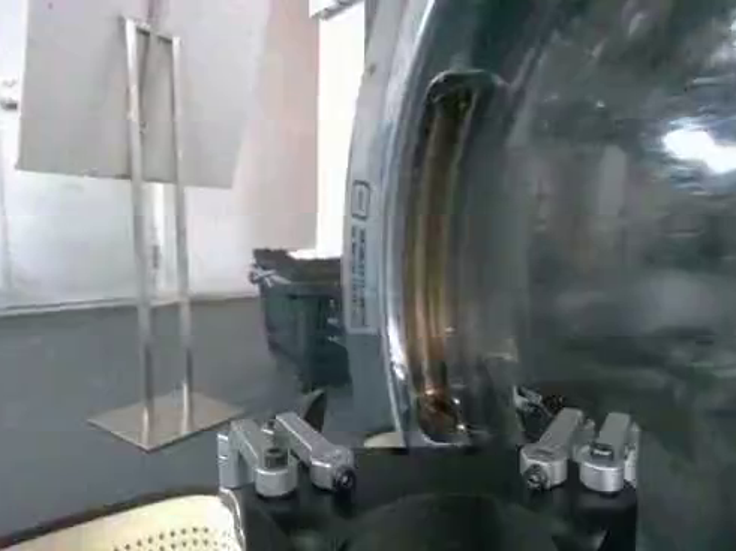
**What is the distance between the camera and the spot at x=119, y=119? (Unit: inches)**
50.0

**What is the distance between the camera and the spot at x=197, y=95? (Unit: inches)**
54.8

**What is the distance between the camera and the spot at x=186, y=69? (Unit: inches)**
53.0

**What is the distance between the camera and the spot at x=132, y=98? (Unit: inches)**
49.1

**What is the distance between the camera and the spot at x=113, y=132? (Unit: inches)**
50.1

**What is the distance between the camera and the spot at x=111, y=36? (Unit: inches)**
47.5

